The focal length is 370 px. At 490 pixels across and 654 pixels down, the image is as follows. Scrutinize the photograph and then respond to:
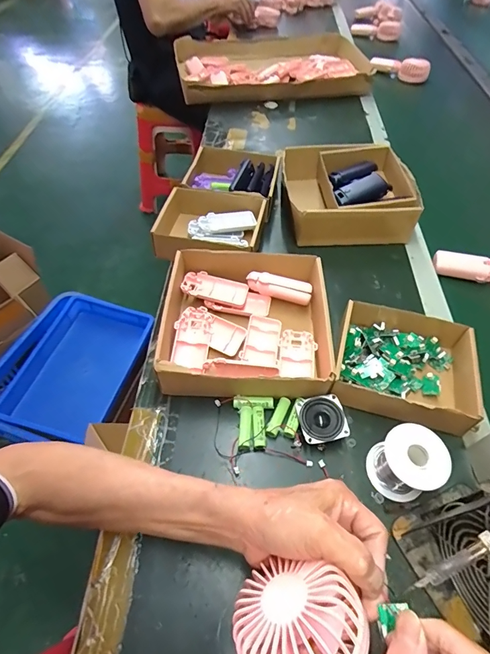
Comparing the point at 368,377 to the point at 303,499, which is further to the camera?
the point at 368,377

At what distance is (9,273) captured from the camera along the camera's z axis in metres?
1.20

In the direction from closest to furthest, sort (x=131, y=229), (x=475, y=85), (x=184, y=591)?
(x=184, y=591), (x=475, y=85), (x=131, y=229)

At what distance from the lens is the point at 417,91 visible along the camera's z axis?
1.09 metres

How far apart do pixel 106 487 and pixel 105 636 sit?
13.9 cm

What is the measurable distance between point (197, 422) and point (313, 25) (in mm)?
1685

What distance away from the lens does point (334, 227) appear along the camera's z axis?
62.2 centimetres

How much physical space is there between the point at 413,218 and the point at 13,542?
110.9cm

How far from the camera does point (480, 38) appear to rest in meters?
1.62

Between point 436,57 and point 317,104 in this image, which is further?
point 436,57

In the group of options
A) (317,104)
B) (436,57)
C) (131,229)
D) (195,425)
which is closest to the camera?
(195,425)

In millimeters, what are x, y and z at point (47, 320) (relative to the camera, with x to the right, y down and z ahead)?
(-513, -17, 971)

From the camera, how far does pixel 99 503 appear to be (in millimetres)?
318

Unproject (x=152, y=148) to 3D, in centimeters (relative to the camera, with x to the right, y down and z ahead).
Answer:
(-39.0, -74.7, 156.2)

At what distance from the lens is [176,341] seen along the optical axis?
0.50m

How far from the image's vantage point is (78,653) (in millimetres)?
325

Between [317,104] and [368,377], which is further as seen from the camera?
[317,104]

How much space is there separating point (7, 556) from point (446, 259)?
1.14 m

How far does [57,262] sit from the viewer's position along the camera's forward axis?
4.669 feet

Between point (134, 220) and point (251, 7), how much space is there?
848mm

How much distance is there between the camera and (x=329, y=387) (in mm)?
445

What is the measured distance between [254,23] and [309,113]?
0.58 metres

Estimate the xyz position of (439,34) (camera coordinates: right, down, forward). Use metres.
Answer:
(0.676, -1.013, 1.292)
